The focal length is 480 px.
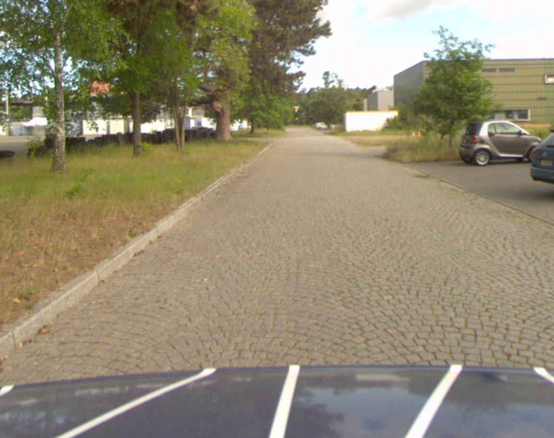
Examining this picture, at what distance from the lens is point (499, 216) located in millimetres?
8682

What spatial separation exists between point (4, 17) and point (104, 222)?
844 centimetres

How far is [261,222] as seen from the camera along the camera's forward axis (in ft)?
27.6

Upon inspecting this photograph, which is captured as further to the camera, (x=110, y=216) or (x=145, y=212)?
(x=145, y=212)

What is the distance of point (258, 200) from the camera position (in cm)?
1087

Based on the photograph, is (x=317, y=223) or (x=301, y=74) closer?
(x=317, y=223)

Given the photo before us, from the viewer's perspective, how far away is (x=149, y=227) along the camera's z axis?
7675mm

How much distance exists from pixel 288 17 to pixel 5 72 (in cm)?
1536

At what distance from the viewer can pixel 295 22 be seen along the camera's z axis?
74.2 feet

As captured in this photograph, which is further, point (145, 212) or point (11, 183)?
point (11, 183)

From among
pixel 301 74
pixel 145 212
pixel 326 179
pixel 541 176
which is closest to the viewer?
pixel 145 212

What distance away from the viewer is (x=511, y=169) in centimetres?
1552

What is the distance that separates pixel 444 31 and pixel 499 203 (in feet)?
39.7

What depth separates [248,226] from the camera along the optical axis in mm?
8158

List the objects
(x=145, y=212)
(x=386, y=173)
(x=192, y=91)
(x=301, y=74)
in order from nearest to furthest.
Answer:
(x=145, y=212)
(x=386, y=173)
(x=192, y=91)
(x=301, y=74)

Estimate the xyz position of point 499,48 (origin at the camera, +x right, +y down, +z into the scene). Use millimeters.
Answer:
(9170, -6871, 18257)

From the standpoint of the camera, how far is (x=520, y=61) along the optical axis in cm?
6661

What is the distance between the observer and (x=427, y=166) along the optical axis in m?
17.7

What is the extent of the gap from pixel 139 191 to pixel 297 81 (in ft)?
94.1

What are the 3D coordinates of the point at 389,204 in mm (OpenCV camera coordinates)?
(2348, -314, 9789)

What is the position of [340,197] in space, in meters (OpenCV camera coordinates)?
(1.45, -0.49, 10.67)

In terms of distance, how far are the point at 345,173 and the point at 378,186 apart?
10.6 feet

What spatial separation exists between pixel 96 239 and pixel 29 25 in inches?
370
